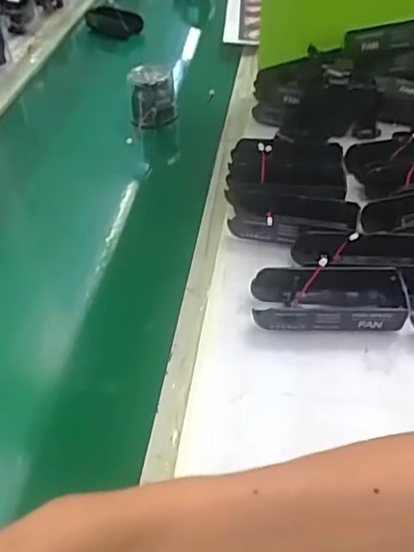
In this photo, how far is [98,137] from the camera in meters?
1.181

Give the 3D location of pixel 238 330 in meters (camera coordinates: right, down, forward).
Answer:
(0.024, 0.042, 0.418)

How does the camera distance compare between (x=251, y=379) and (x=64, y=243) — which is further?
(x=64, y=243)

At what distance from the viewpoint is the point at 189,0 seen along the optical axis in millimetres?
1093

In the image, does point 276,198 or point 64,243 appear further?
point 64,243

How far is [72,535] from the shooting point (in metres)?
0.201

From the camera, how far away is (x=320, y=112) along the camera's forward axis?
0.627 m

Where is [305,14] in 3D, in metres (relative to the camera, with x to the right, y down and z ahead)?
(0.127, -0.337, 0.772)

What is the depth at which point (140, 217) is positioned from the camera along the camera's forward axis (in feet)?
2.804

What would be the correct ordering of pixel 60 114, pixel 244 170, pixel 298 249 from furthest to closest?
1. pixel 60 114
2. pixel 244 170
3. pixel 298 249

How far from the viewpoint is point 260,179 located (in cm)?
52.3

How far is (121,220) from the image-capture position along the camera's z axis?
0.543 meters

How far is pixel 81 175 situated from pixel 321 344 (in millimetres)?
974

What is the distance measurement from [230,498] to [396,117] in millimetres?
525

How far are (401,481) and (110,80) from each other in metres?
0.961

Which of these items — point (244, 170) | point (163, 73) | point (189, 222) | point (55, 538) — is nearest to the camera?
point (55, 538)

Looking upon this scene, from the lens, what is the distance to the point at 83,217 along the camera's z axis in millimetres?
1340

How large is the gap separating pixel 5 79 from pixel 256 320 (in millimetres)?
622

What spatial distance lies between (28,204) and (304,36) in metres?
0.718

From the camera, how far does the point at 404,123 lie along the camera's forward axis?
63.8 cm

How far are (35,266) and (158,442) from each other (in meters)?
1.095

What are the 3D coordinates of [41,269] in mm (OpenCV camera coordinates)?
(-419, -16, 1374)

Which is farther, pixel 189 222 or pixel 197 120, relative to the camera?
pixel 189 222
